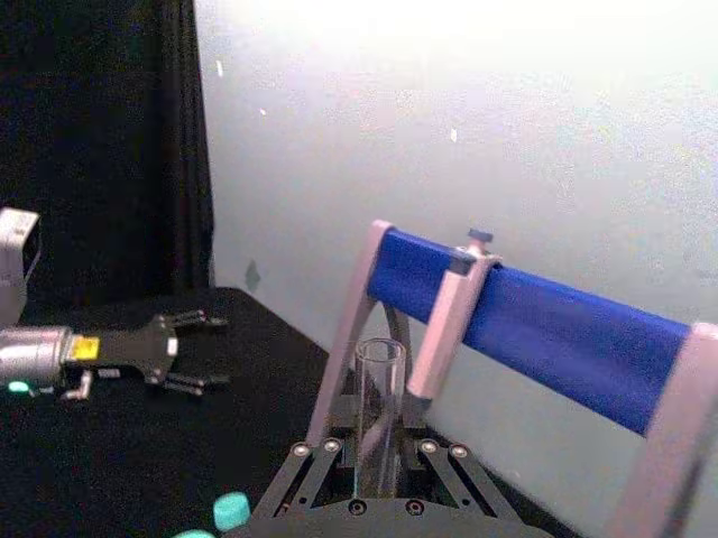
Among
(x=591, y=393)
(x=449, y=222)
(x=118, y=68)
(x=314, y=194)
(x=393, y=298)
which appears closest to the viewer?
(x=591, y=393)

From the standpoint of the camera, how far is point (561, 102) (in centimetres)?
38.3

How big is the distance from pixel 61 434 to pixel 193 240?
60.3cm

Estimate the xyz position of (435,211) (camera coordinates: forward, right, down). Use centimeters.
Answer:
(51.5, 9.3, -6.8)

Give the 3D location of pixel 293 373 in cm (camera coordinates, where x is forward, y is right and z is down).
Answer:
(66.0, -9.4, 15.6)

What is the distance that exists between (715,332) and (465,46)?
0.35 metres

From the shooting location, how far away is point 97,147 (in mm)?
887

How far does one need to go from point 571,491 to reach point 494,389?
119 mm

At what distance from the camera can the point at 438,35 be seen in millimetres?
472

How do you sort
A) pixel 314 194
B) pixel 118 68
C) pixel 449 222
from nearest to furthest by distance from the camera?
1. pixel 449 222
2. pixel 314 194
3. pixel 118 68

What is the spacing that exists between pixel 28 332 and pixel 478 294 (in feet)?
1.30

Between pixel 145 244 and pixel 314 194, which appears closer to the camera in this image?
pixel 314 194

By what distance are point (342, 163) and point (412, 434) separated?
537 millimetres

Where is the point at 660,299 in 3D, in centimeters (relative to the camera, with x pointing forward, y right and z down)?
(34.8, 24.2, 2.4)

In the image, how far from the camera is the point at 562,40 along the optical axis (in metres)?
0.37

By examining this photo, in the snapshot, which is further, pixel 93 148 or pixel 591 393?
pixel 93 148

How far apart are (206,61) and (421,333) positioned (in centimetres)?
75.0

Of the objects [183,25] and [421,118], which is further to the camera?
[183,25]

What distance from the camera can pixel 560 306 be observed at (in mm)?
296

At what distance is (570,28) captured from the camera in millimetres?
367

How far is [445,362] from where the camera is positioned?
0.34 metres

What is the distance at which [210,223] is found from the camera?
1.03 meters

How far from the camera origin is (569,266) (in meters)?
0.40
